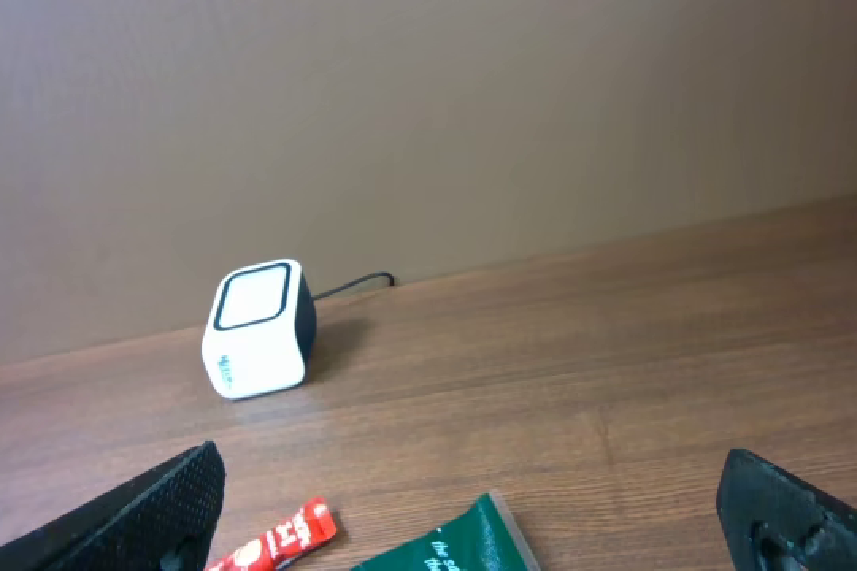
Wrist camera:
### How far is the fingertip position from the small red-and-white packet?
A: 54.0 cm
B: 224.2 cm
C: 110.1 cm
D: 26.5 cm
D

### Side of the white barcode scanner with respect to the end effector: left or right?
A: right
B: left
B

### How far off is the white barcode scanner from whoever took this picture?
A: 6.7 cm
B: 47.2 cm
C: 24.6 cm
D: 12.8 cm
B

